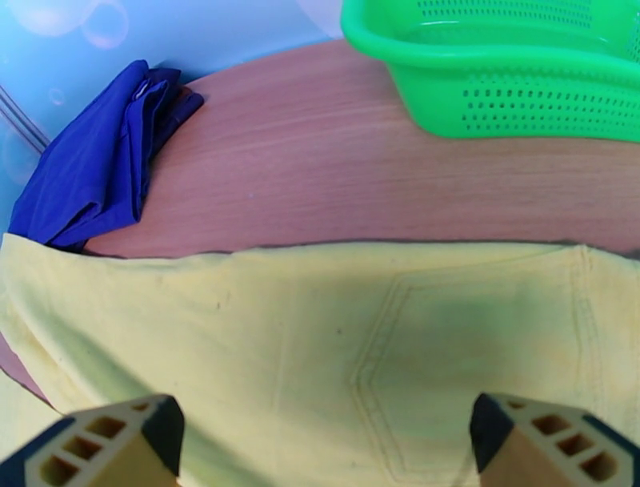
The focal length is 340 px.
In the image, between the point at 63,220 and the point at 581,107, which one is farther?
the point at 63,220

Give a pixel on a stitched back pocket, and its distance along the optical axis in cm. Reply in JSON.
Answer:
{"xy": [447, 352], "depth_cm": 15.7}

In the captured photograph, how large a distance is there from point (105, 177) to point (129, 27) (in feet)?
0.934

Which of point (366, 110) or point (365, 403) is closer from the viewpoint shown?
point (365, 403)

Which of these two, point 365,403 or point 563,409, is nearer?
point 563,409

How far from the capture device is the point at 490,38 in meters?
0.267

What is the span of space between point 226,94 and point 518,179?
0.317 metres

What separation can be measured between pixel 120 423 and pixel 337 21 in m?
0.445

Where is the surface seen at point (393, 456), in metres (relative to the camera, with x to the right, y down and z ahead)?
(0.032, 0.101, 0.140)

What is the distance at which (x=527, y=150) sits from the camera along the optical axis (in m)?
0.201

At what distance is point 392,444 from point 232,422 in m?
0.093

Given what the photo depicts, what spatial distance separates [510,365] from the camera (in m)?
0.143

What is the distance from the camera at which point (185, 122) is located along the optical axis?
0.343m

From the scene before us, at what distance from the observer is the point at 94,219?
0.899 feet

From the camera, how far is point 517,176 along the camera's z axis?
0.195 metres

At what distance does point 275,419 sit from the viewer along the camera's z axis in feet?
0.546

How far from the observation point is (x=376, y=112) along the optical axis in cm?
25.7

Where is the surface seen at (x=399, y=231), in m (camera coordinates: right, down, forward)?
(0.044, -0.012, 0.203)
